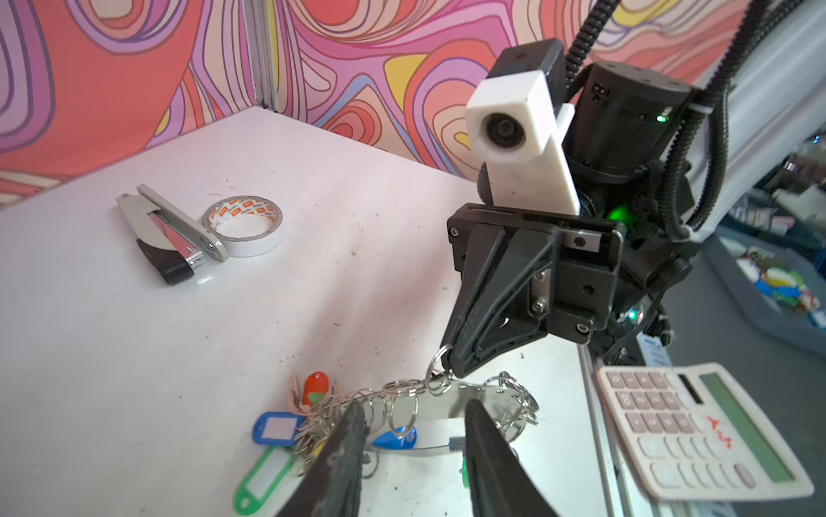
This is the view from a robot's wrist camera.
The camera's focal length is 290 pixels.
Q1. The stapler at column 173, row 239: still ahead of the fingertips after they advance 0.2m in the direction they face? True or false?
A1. True.

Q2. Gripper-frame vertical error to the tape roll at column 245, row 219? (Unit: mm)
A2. It's 54mm down in the gripper's frame.

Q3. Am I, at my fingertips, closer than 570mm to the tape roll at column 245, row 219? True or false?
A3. True.

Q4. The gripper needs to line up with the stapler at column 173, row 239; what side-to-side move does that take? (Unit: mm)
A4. Estimate: 268mm left.

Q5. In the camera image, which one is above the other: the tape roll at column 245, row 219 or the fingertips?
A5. The tape roll at column 245, row 219 appears above the fingertips in the camera image.

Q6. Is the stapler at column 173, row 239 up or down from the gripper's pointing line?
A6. You'd move down.

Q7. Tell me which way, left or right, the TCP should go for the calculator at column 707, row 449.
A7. Right, no doubt.

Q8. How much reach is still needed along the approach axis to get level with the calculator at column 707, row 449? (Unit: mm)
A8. Around 110mm to go.

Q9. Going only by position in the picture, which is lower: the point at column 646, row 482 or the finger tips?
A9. The point at column 646, row 482 is lower in the picture.

